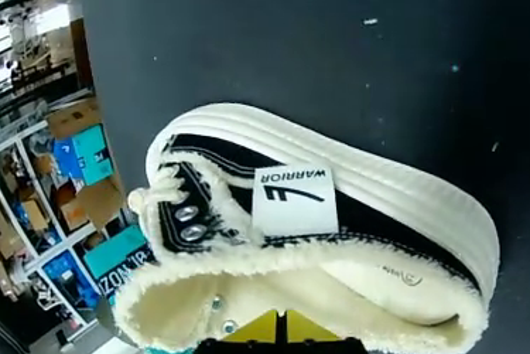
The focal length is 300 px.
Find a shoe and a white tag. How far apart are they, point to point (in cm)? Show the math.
Shoe: at (403, 302), depth ≈ 12.7 cm
White tag: at (293, 203), depth ≈ 12.0 cm
Gap across the image ≈ 7.2 cm
Depth gap = 12.7 - 12.0 = 0.7 cm
Total distance = √(gap across the image² + depth gap²) = √(7.2² + 0.7²) = 7.2 cm
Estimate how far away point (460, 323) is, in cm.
9.5
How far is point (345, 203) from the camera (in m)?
0.12
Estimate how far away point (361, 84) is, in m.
0.13
